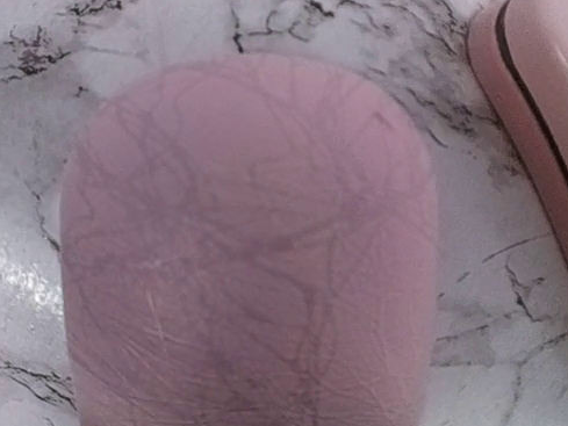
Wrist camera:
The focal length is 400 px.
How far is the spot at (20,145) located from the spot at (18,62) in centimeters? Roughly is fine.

2 centimetres

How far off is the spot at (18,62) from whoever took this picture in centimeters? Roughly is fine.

8 centimetres

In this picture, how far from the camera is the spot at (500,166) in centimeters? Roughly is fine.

10 centimetres

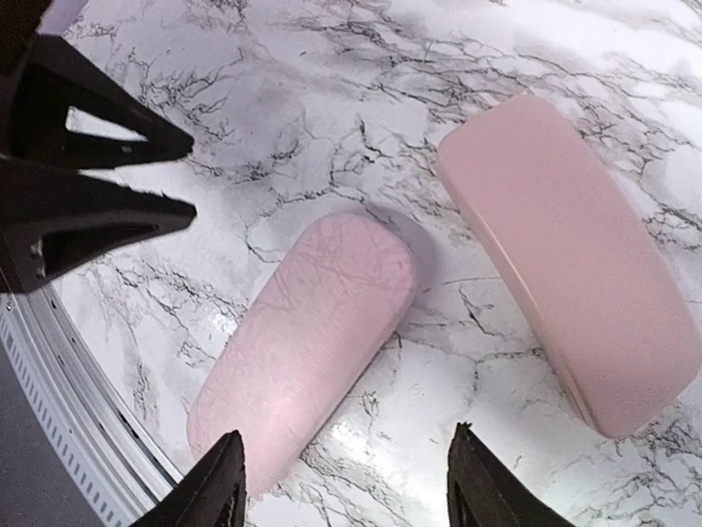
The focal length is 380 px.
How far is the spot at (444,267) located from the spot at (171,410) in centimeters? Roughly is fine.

19 centimetres

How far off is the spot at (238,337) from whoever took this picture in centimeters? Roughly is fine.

17 centimetres

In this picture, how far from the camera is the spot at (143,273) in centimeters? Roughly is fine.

24 centimetres

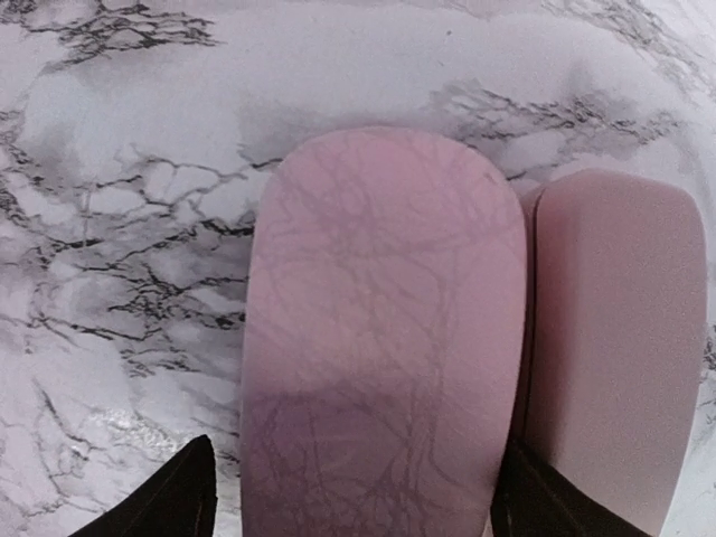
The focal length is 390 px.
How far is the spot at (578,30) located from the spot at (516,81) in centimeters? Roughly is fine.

5 centimetres

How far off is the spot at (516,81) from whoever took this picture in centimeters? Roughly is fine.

12 centimetres

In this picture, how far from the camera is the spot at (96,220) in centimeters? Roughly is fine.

10 centimetres

